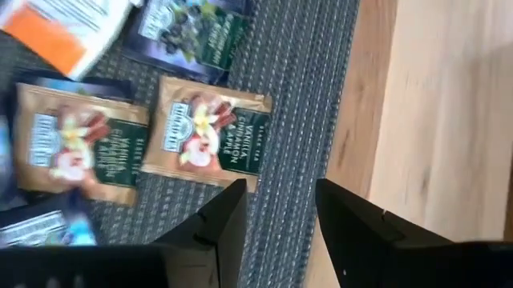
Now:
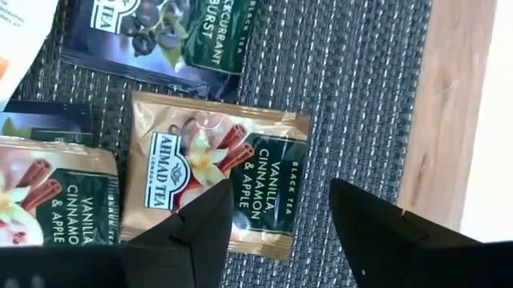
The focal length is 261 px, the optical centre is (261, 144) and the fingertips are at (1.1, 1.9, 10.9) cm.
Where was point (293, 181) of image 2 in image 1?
[260, 138]
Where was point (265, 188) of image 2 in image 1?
[241, 142]
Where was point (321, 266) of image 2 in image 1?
[276, 203]
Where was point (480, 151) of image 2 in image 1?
[385, 129]
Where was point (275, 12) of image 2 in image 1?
[254, 35]
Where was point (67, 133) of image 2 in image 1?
[116, 98]
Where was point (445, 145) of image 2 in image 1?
[361, 126]
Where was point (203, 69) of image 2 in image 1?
[207, 66]
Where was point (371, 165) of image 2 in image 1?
[311, 135]
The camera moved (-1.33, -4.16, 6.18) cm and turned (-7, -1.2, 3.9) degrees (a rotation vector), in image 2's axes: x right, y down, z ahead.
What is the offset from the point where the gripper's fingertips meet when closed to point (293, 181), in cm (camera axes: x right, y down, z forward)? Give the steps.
Same point in image 1: (260, 138)
Lens distortion: small
With the camera's turn undone = (260, 138) rotated by (7, 1.2, -3.9) degrees = (264, 106)
Parallax in y = 106 - 181 = -75 px
Pixels from centre = 106 - 144 = -38 px
Depth = (focal length · move down - pixels from centre · move ahead) / parallax = (261 · (-4.16) - (-38) · 6.18) / (-75) = (-1085.76 - (-234.84)) / (-75) = -850.92 / (-75) = 11.3 cm
Right of the camera = (x - centre x) · depth / focal length = (293 - 261) · 11.3 / 261 = 1.4 cm
Down from the camera = (y - centre y) · depth / focal length = (181 - 144) · 11.3 / 261 = 1.6 cm
Offset = (right, down, depth) - fingertips = (1.4, 1.6, 11.3) - (1.1, 1.9, 10.9) = (0.3, -0.3, 0.4) cm
Is that point where the fingertips would close? maybe
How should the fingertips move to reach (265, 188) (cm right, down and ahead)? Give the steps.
Same point in image 1: (241, 142)
Lens distortion: small
With the camera's turn undone = (241, 142) rotated by (7, 1.2, -3.9) degrees = (245, 111)
Parallax in y = 111 - 188 = -77 px
Pixels from centre = 111 - 144 = -33 px
Depth = (focal length · move down - pixels from centre · move ahead) / parallax = (261 · (-4.16) - (-33) · 6.18) / (-77) = (-1085.76 - (-203.94)) / (-77) = -881.82 / (-77) = 11.5 cm
Right of the camera = (x - centre x) · depth / focal length = (265 - 261) · 11.5 / 261 = 0.2 cm
Down from the camera = (y - centre y) · depth / focal length = (188 - 144) · 11.5 / 261 = 1.9 cm
Offset = (right, down, depth) - fingertips = (0.2, 1.9, 11.5) - (1.1, 1.9, 10.9) = (-0.9, 0.0, 0.6) cm
Is that point where the fingertips would close? maybe
